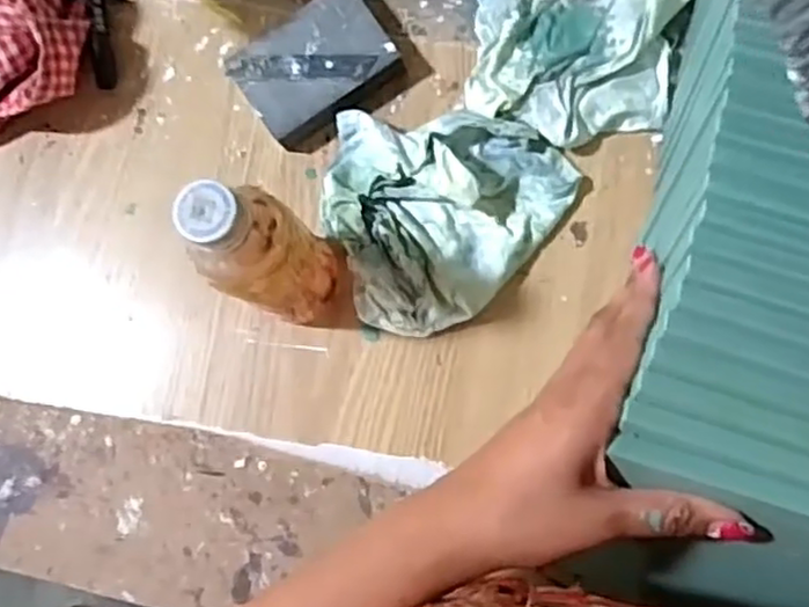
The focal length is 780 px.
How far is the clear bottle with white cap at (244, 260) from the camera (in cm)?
42.4
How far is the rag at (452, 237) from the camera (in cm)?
48.0
